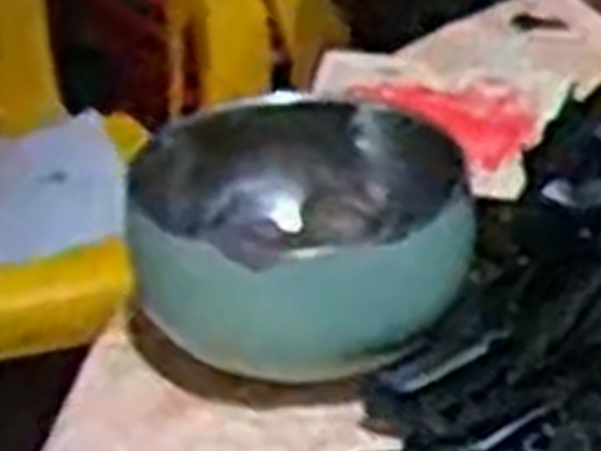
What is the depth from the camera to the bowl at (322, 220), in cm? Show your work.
Edges: (125, 238), (475, 238)
Physical size across the view ≈ 12.2 cm
Size in the image = 475 - 125 = 350 px
Focal length ≈ 1690 px
Distance = focal length × physical size / size in the image = 1690 × 12.2 / 350 = 58.9 cm
